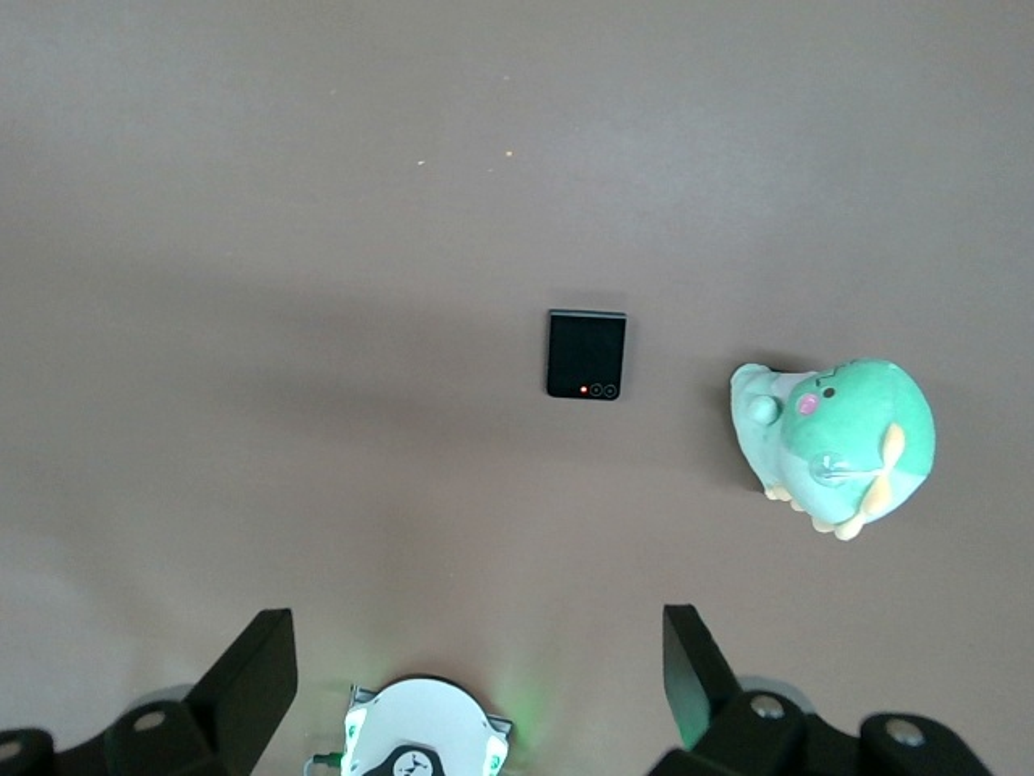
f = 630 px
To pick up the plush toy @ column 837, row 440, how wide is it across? about 157 mm
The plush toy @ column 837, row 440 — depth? about 434 mm
